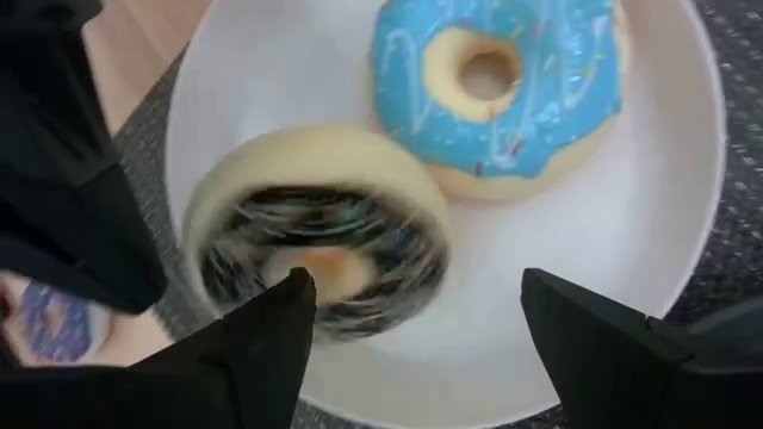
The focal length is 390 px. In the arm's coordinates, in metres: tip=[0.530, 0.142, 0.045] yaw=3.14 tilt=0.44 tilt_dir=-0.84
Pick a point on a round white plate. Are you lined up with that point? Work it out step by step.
Round white plate: at (645, 238)
Spot straight below the gripper: (427, 277)
Offset right in the picture ≈ 0.066 m
Offset up in the picture ≈ 0.011 m
Picture right, in the arm's axes = (cos(yaw), sin(yaw)) = (cos(3.14), sin(3.14)) = (-1.000, 0.002)
Picture up, in the arm's axes = (-sin(yaw), cos(yaw)) = (-0.002, -1.000)
Move = offset right × picture right + offset up × picture up = 0.066 × (-1.000, 0.002) + 0.011 × (-0.002, -1.000) = (-0.066, -0.011) m
Target = tip + move = (0.530, 0.142) + (-0.066, -0.011) = (0.464, 0.131) m
Length of the move = √((-0.066)² + (-0.011)²) = 0.067 m
Lined up (within 0.02 m)? 0.067 ≥ 0.02, so no
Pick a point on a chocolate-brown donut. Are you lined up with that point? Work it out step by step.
Chocolate-brown donut: at (317, 243)
Spot straight below the gripper: (427, 277)
Offset right in the picture ≈ -0.025 m
Offset up in the picture ≈ 0.012 m
Picture right, in the arm's axes = (cos(yaw), sin(yaw)) = (cos(3.14), sin(3.14)) = (-1.000, 0.002)
Picture up, in the arm's axes = (-sin(yaw), cos(yaw)) = (-0.002, -1.000)
Move = offset right × picture right + offset up × picture up = -0.025 × (-1.000, 0.002) + 0.012 × (-0.002, -1.000) = (0.025, -0.012) m
Target = tip + move = (0.530, 0.142) + (0.025, -0.012) = (0.555, 0.130) m
Length of the move = √(0.025² + (-0.012)²) = 0.028 m
Lined up (within 0.02 m)? 0.028 ≥ 0.02, so no
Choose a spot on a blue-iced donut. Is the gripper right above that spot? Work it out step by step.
Blue-iced donut: at (495, 88)
Spot straight below the gripper: (427, 277)
Offset right in the picture ≈ 0.020 m
Offset up in the picture ≈ 0.059 m
Picture right, in the arm's axes = (cos(yaw), sin(yaw)) = (cos(3.14), sin(3.14)) = (-1.000, 0.002)
Picture up, in the arm's axes = (-sin(yaw), cos(yaw)) = (-0.002, -1.000)
Move = offset right × picture right + offset up × picture up = 0.020 × (-1.000, 0.002) + 0.059 × (-0.002, -1.000) = (-0.020, -0.059) m
Target = tip + move = (0.530, 0.142) + (-0.020, -0.059) = (0.510, 0.083) m
Length of the move = √((-0.020)² + (-0.059)²) = 0.062 m
Lined up (within 0.02 m)? 0.062 ≥ 0.02, so no
